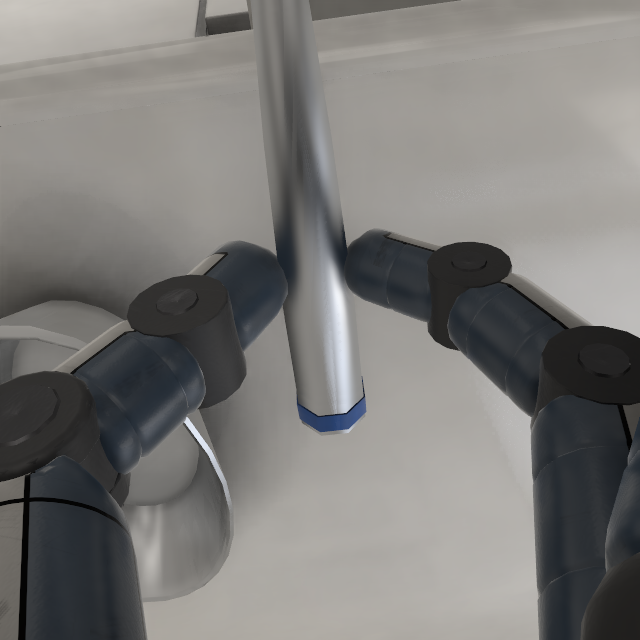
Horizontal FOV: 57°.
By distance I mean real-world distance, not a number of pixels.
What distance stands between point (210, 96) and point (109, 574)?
0.436ft

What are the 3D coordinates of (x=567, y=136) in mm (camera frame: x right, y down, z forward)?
(79, -58, 188)

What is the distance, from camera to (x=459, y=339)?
0.110m

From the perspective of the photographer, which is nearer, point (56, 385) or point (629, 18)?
point (56, 385)

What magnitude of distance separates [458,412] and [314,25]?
17.9 centimetres

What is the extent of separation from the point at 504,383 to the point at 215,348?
2.06 inches

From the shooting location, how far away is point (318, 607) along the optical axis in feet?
1.317

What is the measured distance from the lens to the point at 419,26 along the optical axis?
16.5 centimetres

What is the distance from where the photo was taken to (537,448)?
8.5cm

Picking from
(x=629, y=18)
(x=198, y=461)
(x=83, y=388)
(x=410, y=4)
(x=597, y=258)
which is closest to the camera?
(x=83, y=388)

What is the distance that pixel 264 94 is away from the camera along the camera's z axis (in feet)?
0.347

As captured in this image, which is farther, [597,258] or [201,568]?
[201,568]

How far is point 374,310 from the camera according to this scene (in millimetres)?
228

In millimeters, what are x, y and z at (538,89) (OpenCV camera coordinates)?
(65, -69, 176)

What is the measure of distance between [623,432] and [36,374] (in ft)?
0.293

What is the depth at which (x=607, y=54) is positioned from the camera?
172 millimetres

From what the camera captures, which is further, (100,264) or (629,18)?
(100,264)

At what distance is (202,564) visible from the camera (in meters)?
0.276

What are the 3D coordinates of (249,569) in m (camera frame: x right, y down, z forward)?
(-0.042, 0.149, 0.354)

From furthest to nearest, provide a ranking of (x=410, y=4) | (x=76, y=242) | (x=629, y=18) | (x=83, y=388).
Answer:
1. (x=410, y=4)
2. (x=76, y=242)
3. (x=629, y=18)
4. (x=83, y=388)

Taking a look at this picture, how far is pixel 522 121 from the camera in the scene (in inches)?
7.19

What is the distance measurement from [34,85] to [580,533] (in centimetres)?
17.0

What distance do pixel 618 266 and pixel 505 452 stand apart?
0.387ft
